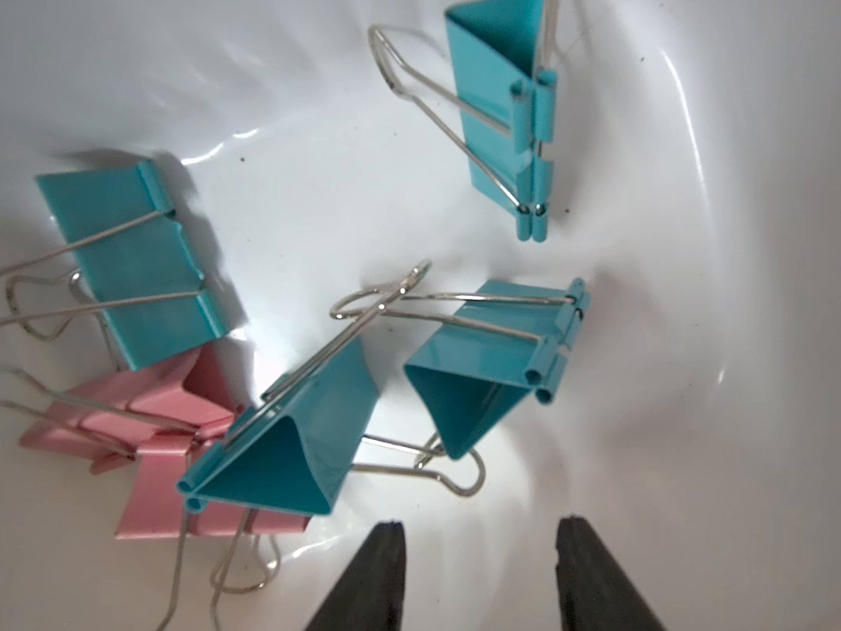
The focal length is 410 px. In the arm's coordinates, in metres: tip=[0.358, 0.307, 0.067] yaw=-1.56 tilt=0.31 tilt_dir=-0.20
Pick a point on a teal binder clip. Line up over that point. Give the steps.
Teal binder clip: at (501, 26)
Where the gripper would land: (467, 447)
Error right in the image ≈ 0.005 m
Error up in the image ≈ 0.106 m
Image right, in the arm's axes = (cos(yaw), sin(yaw)) = (cos(-1.56), sin(-1.56)) = (0.011, -1.000)
Image up, in the arm's axes = (-sin(yaw), cos(yaw)) = (1.000, 0.011)
Move = error right * image right + error up * image up = 0.005 * (0.011, -1.000) + 0.106 * (1.000, 0.011) = (0.106, -0.004) m
Goal = tip + move = (0.358, 0.307) + (0.106, -0.004) = (0.464, 0.303) m
Distance to move = sqrt(0.106^2 + (-0.004)^2) = 0.106 m
Lined up to begin with (within 0.02 m)? 0.106 >= 0.02, so no
